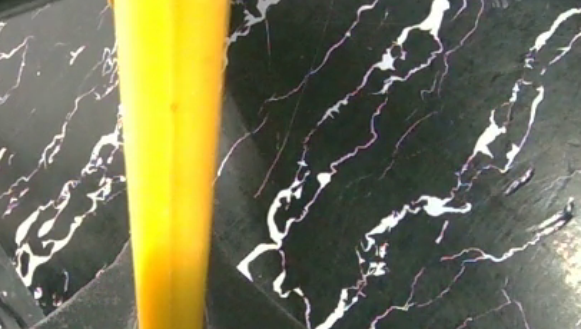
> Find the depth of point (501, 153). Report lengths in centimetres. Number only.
30.1
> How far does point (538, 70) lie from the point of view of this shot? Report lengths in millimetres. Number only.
306
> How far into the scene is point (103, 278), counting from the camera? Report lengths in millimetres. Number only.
98
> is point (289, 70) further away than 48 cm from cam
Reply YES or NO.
NO
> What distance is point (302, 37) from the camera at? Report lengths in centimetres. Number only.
35.9
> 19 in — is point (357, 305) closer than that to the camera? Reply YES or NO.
YES
